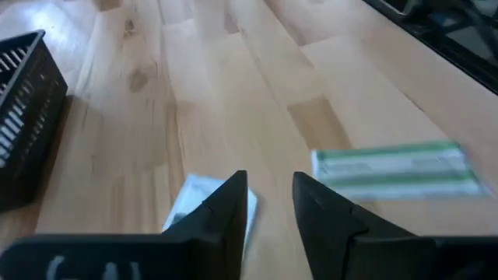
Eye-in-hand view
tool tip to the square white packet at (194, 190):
2.5in
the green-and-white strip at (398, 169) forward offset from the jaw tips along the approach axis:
1.3in
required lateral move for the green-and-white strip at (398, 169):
Right
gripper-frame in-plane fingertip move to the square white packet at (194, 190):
1.8in to the left, 1.0in down
